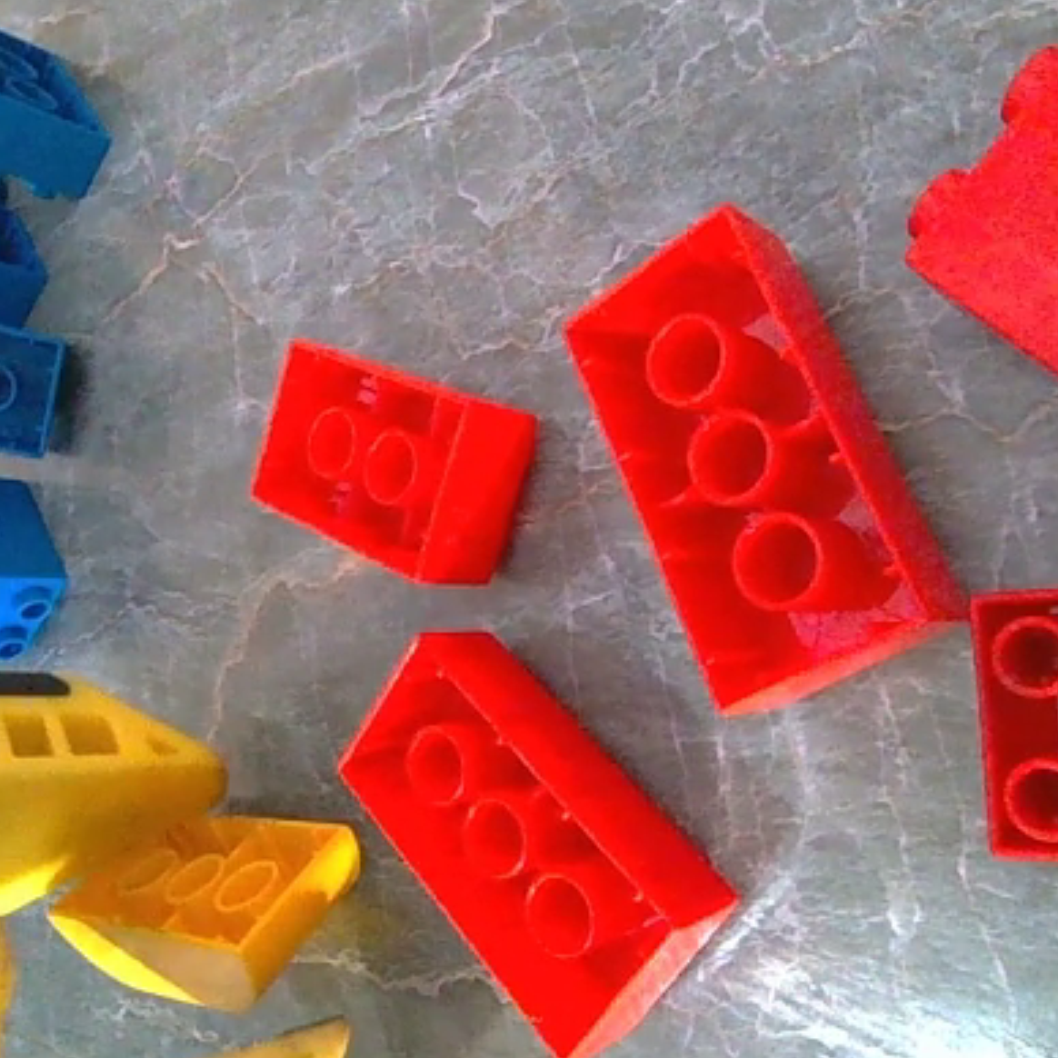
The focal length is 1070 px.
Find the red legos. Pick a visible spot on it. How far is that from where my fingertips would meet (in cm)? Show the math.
Where the fingertips would meet: pixel (549, 959), depth ~ 9.3 cm
Red legos: pixel (751, 459), depth ~ 15.1 cm
Ahead = object depth - fingertip depth = 15.1 - 9.3 = 5.8 cm
Right of the fingertips ~ 2.9 cm
Down from the fingertips ~ -4.9 cm
Distance = sqrt(ahead**2 + right**2 + down**2) = sqrt(5.8**2 + 2.9**2 + (-4.9)**2) = 8.1 cm
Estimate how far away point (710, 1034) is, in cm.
16.7
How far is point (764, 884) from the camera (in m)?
0.163
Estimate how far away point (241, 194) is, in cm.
24.7
